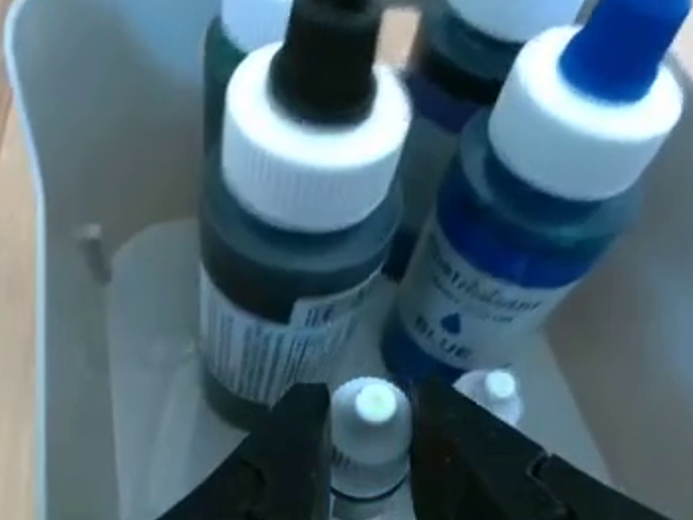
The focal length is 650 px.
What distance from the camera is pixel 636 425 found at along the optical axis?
0.159 meters

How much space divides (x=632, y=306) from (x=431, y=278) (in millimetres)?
55

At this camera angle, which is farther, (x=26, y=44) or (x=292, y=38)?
(x=26, y=44)

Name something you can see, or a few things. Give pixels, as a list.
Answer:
- tray [64,245]

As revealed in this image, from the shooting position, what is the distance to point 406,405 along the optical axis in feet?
0.318

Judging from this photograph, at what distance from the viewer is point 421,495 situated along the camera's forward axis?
9.0 centimetres

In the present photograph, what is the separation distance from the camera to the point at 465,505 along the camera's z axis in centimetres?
7.4

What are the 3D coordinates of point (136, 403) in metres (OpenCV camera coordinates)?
(-0.053, 0.036, 0.158)

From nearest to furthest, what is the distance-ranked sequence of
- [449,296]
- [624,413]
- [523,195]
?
[523,195] → [449,296] → [624,413]

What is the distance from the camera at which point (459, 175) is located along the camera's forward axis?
118 millimetres

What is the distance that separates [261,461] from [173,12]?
104 mm

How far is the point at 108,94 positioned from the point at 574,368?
13.7 cm

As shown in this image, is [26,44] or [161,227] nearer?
[26,44]

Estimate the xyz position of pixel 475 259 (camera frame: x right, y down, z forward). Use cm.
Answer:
(2.4, 0.0, 12.2)

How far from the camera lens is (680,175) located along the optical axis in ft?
0.455

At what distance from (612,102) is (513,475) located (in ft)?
0.194

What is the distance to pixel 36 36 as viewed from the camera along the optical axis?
0.123 m

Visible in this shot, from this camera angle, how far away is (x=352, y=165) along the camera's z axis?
88 millimetres
